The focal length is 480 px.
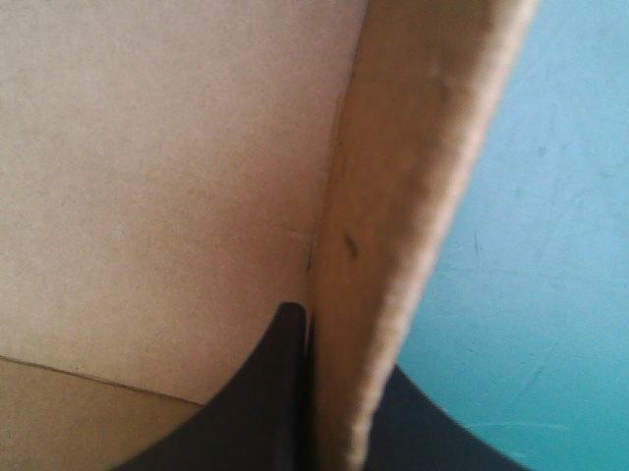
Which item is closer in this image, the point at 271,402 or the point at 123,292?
the point at 271,402

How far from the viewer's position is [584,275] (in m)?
0.169

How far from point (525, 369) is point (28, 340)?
17.9cm

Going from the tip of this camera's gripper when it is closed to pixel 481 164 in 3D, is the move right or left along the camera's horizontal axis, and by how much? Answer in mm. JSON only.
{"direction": "right", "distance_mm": 55}

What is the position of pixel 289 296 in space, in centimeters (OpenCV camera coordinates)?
(-0.8, 2.9, 16.7)

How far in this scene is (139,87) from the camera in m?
0.155

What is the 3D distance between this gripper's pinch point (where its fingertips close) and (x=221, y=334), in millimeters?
61

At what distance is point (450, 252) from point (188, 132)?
0.320ft

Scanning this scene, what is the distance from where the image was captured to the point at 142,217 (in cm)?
16.5

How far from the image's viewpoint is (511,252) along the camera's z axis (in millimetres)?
168

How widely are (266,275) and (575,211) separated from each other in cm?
10.6

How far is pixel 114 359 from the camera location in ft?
0.573

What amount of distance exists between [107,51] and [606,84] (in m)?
0.158

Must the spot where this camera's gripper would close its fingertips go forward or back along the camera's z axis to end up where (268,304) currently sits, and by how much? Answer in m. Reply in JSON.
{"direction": "forward", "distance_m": 0.046}

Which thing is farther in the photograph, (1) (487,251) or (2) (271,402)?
(1) (487,251)

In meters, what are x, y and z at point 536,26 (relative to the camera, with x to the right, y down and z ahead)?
(0.070, -0.058, 0.153)

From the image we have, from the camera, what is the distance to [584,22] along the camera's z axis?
6.02 inches

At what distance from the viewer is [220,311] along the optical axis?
0.559 ft

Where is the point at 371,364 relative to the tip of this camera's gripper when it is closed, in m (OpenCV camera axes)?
(0.009, -0.004, -0.034)

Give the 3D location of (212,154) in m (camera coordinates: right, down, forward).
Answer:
(-0.033, -0.019, 0.159)

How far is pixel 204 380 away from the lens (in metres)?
0.171

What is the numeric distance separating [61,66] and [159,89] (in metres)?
0.031

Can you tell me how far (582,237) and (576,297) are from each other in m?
0.022

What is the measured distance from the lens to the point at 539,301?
0.563 feet

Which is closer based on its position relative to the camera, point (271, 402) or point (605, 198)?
point (271, 402)
